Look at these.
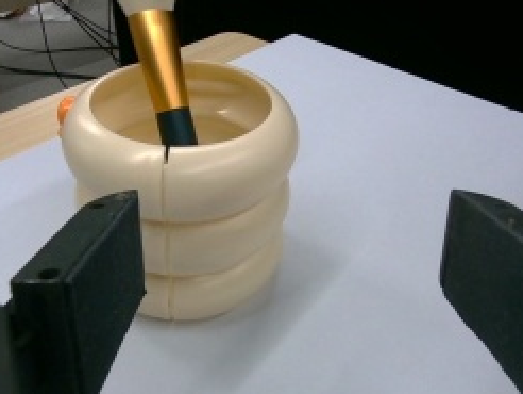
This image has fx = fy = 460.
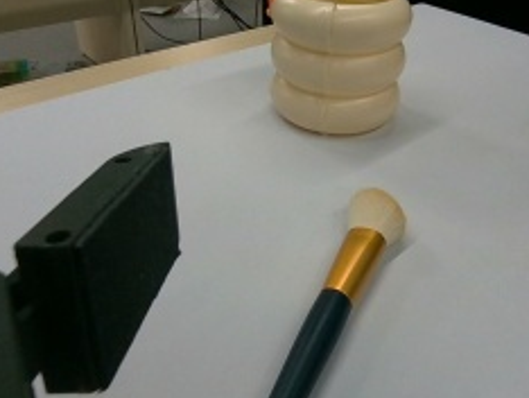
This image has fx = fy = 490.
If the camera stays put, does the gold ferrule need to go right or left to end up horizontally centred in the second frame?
Left
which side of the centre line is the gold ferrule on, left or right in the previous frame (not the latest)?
Left
